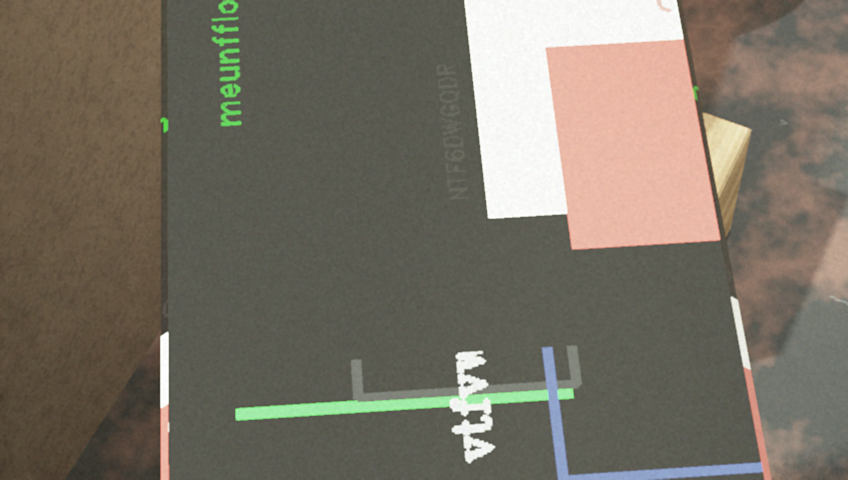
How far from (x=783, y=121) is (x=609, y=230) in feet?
1.013

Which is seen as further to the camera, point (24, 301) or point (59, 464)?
point (59, 464)

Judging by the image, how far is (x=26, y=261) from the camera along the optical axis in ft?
1.297

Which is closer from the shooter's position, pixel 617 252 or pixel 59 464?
pixel 617 252

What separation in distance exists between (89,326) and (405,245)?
0.237m

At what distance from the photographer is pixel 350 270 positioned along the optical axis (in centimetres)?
20.9

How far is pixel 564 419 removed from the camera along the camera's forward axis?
0.199 metres

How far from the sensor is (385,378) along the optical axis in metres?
0.201

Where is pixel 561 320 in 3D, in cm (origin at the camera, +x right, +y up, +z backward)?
(1.4, -0.8, -20.5)

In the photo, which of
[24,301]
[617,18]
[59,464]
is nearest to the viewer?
[617,18]

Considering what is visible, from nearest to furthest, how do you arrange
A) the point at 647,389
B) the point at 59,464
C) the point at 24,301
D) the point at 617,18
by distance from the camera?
1. the point at 647,389
2. the point at 617,18
3. the point at 24,301
4. the point at 59,464

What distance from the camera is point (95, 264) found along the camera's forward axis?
0.427 meters

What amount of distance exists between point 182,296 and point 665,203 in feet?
0.167

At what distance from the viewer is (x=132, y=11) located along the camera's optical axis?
398 mm

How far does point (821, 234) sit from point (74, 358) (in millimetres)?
181

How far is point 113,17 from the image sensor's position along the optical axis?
391 mm

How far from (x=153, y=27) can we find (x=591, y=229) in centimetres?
21.6

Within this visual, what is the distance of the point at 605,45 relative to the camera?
0.738 ft

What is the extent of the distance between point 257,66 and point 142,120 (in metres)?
0.203

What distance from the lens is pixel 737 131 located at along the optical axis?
0.458m

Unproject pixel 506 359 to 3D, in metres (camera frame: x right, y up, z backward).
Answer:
(0.008, -0.012, -0.203)

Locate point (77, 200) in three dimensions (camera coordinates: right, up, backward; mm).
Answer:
(-69, 8, -407)

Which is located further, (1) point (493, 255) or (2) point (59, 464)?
(2) point (59, 464)
